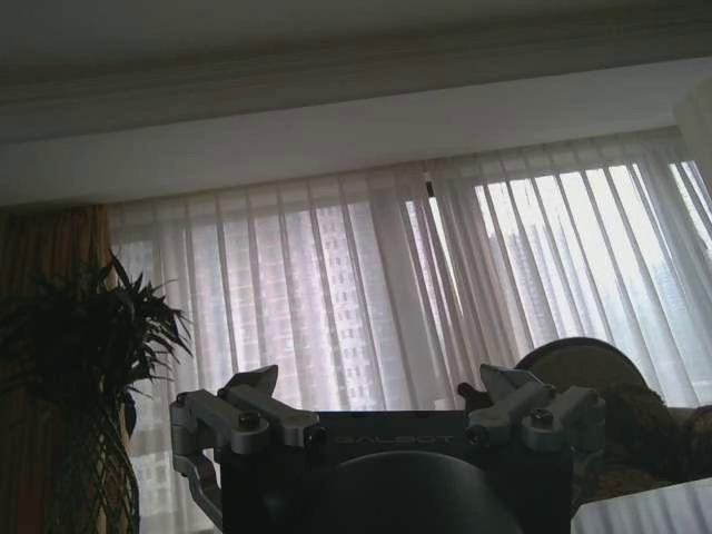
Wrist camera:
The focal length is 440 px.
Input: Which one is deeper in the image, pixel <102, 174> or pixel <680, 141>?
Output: pixel <680, 141>
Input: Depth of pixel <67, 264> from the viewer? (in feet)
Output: 7.8
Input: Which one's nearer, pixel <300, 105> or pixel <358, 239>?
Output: pixel <300, 105>
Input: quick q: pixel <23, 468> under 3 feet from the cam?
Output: No.
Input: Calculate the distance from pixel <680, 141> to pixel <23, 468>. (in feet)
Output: 14.3
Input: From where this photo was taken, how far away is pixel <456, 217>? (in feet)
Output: 9.0
